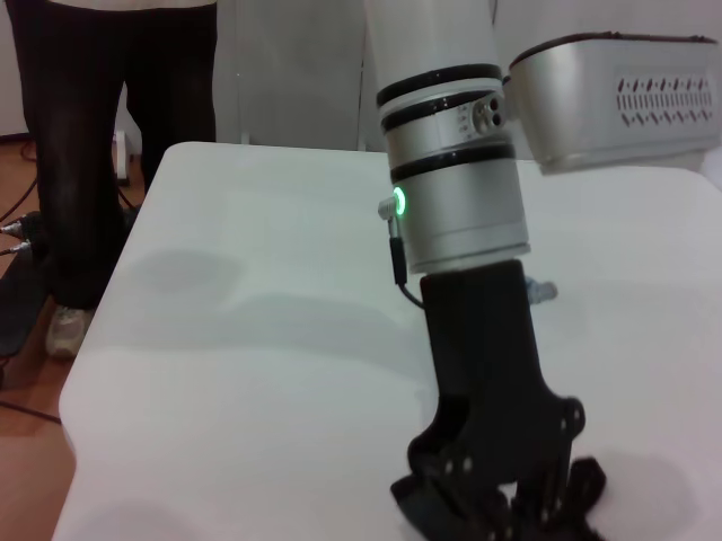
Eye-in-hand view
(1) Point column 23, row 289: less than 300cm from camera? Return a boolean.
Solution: True
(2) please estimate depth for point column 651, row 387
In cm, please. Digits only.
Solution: 46.1
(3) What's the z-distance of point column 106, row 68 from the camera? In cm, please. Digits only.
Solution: 117.6
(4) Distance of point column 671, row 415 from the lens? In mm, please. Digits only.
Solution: 441
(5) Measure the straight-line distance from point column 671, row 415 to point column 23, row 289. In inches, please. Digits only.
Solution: 52.3
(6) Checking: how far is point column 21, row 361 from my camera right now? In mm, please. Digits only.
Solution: 1391
